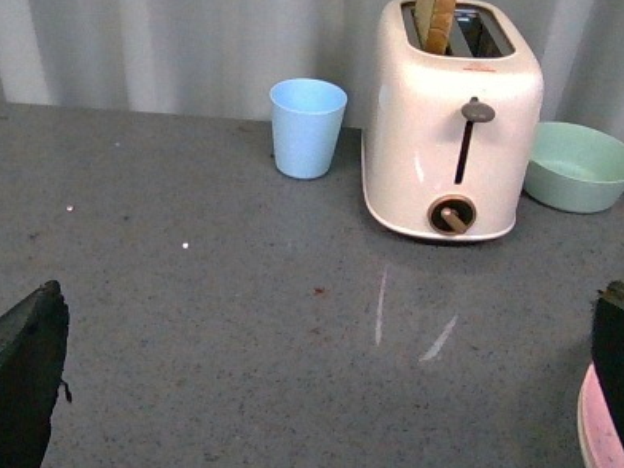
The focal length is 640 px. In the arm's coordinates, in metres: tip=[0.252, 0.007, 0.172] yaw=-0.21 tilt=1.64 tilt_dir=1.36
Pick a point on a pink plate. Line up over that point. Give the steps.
Pink plate: pixel (597, 432)
Where the gripper would land: below the picture
Gap right in the picture ≈ 0.199 m
Gap up in the picture ≈ 0.193 m
Picture right, in the arm's axes = (cos(yaw), sin(yaw)) = (cos(-0.21), sin(-0.21)) = (0.978, -0.208)
Picture up, in the arm's axes = (-sin(yaw), cos(yaw)) = (0.208, 0.978)
Move = gap right × picture right + gap up × picture up = 0.199 × (0.978, -0.208) + 0.193 × (0.208, 0.978) = (0.235, 0.147) m
Target = tip + move = (0.252, 0.007) + (0.235, 0.147) = (0.487, 0.154) m
Length of the move = √(0.235² + 0.147²) = 0.277 m
Already lined up (within 0.02 m)? 0.277 ≥ 0.02, so no
